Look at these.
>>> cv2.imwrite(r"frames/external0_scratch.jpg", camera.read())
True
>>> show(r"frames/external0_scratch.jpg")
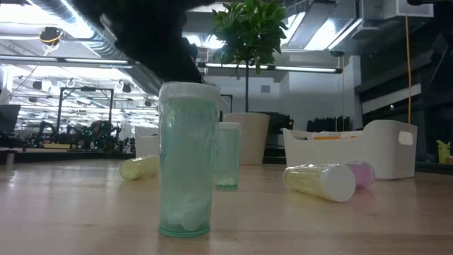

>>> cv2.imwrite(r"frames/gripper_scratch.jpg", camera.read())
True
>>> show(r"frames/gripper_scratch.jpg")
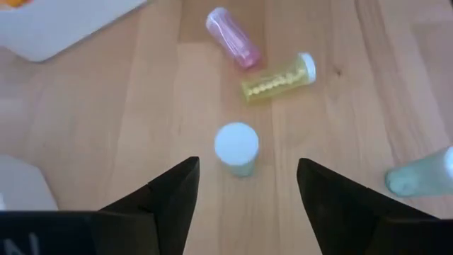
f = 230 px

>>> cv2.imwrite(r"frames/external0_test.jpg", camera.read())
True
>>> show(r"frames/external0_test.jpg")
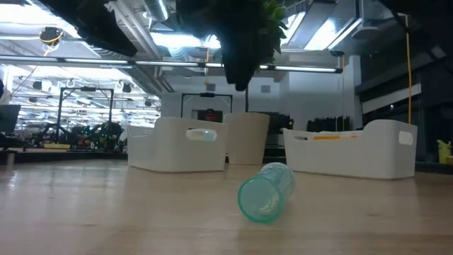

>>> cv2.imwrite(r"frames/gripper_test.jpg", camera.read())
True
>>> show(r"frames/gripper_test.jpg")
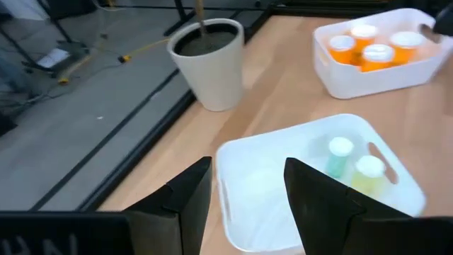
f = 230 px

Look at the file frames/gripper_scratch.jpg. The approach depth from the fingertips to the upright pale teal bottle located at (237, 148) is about 2.6 centimeters.
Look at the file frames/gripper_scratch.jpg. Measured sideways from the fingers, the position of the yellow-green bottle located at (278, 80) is 3.3 centimeters right.
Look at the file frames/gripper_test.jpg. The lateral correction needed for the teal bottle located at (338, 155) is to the right.
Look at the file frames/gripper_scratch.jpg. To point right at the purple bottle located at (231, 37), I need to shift 0.8 centimeters left and 6.3 centimeters up.
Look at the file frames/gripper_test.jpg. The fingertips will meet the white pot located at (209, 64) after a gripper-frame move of 4.3 centimeters left, 2.9 centimeters up and 29.1 centimeters forward.
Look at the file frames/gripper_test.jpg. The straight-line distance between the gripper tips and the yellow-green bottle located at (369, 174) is 21.8 centimeters.
